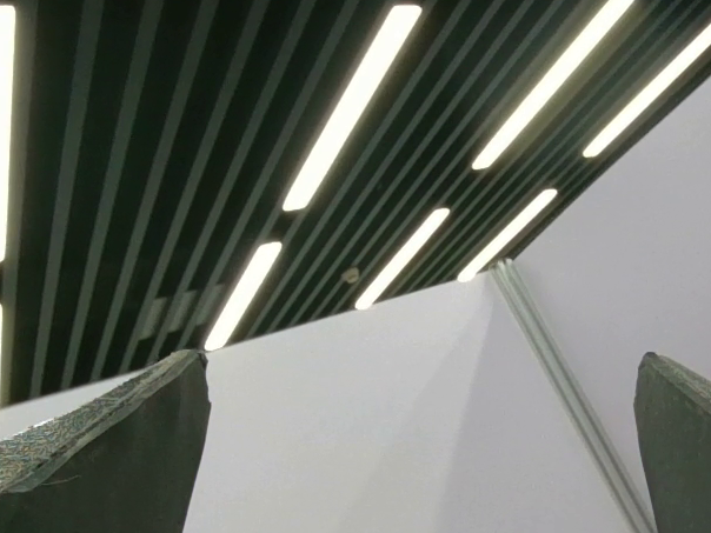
**Question:** does the surface at (230, 30) sit closer to the lens than the surface at (463, 257) does
**Answer:** Yep.

**Question:** quick check: the surface at (465, 452) or the surface at (105, 280) closer to cam?
**Answer:** The surface at (465, 452).

**Question:** Which one is farther, camera-wise: the surface at (292, 284) or the surface at (239, 174)?
**Answer:** The surface at (292, 284).

**Question:** Estimate the camera's range to the surface at (120, 297).
**Answer:** Roughly 3.40 metres.

**Question:** From the surface at (465, 452), how far is the surface at (120, 297)?
**Answer:** Roughly 2.55 metres.

